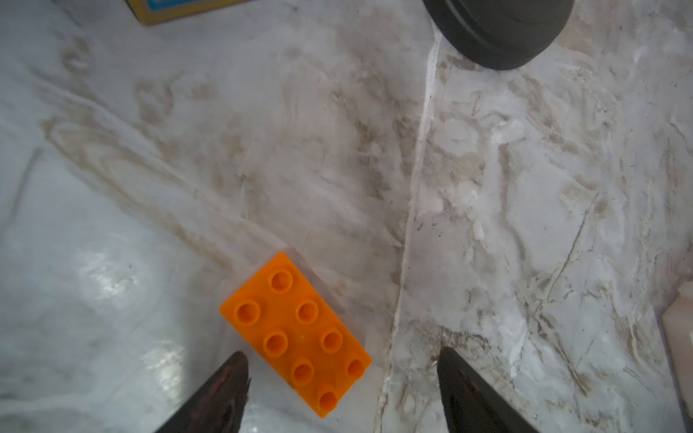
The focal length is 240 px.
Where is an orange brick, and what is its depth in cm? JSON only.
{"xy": [278, 311], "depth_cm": 9.7}
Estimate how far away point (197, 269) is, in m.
0.10
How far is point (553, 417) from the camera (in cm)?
16.5
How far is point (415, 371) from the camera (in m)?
0.13
